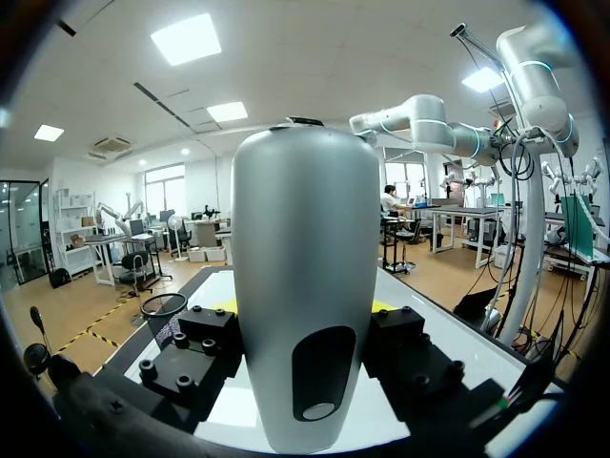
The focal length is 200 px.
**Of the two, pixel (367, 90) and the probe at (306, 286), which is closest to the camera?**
probe at (306, 286)

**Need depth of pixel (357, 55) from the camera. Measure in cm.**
164.0

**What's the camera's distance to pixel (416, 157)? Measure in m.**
4.735

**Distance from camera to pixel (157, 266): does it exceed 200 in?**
No

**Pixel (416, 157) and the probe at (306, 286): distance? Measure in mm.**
5882

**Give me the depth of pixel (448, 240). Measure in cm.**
327.7

